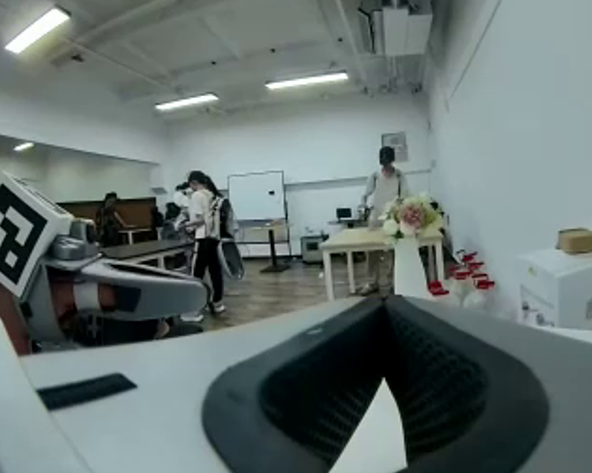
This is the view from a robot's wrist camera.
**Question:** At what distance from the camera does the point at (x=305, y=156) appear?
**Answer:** 557.5 cm

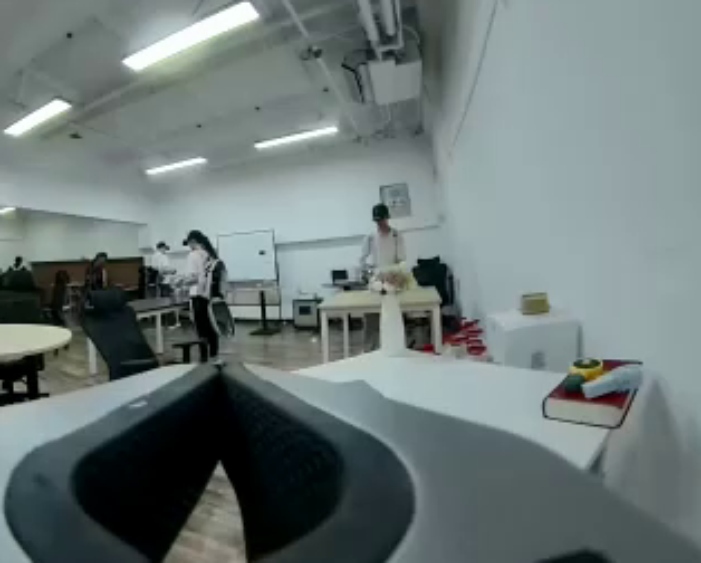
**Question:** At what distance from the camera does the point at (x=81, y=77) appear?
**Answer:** 280.3 cm

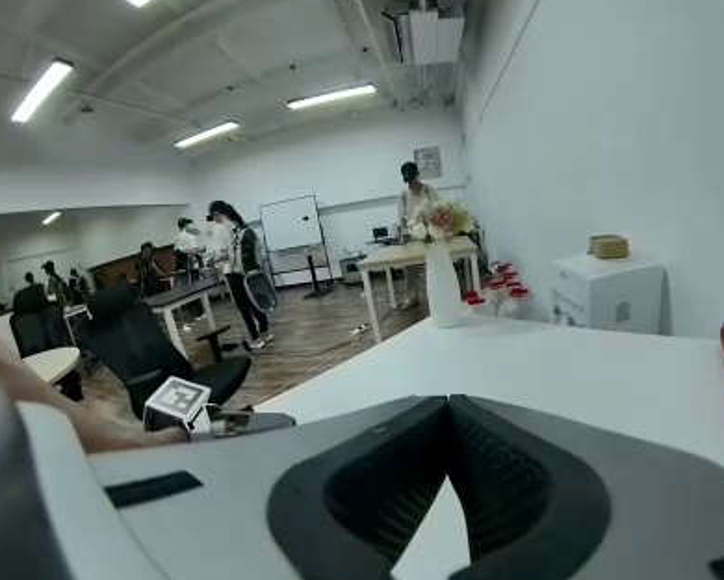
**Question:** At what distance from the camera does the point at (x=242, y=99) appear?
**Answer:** 428.3 cm

